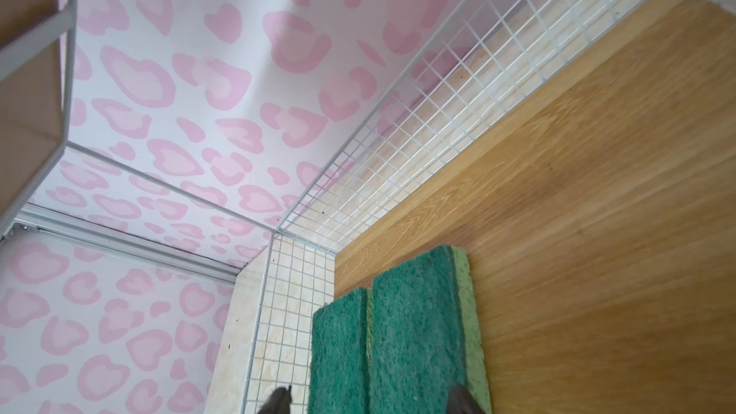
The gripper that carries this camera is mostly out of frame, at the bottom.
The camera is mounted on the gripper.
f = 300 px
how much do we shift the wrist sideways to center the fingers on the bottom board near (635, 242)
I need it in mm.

111 millimeters to the right.

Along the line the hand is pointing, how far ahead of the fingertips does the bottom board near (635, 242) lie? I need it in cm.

4.5 centimeters or so.

